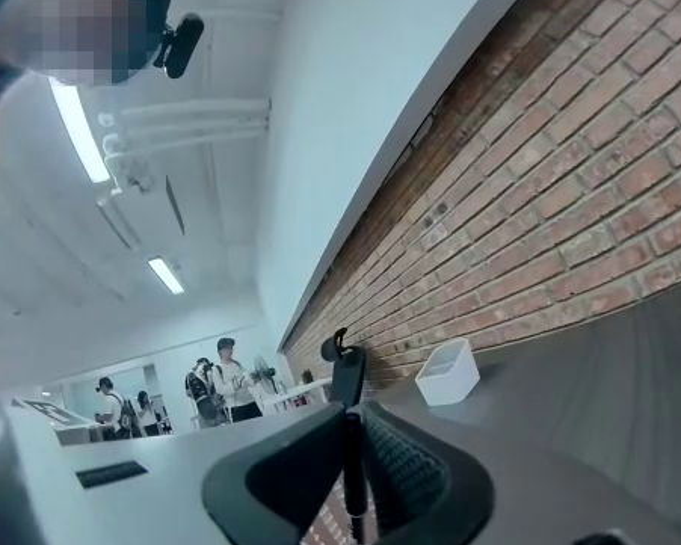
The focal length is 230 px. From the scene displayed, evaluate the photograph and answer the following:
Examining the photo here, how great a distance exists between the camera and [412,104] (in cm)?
53.4

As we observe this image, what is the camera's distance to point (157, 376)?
139.02 inches

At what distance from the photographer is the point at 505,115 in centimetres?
42.1

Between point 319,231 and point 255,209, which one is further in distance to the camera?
point 255,209

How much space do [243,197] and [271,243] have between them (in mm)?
937

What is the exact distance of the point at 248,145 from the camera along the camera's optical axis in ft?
7.19

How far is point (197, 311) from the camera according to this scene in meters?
4.31

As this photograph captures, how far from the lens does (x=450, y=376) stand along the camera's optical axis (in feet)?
1.18

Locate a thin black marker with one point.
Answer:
(355,473)

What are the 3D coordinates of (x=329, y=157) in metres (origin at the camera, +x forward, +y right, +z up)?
(0.944, -0.050, 0.500)

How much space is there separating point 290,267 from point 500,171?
163.7 cm

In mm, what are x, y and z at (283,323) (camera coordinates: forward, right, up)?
(2799, -732, -642)

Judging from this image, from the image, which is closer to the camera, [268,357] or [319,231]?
[319,231]

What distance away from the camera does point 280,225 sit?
1906 mm

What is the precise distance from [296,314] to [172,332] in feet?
11.58

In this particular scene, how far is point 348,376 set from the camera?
1140 millimetres

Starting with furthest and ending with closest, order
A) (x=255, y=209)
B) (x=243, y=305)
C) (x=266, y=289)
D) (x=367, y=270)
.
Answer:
(x=243, y=305)
(x=266, y=289)
(x=255, y=209)
(x=367, y=270)

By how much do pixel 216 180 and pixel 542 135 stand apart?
113.68 inches
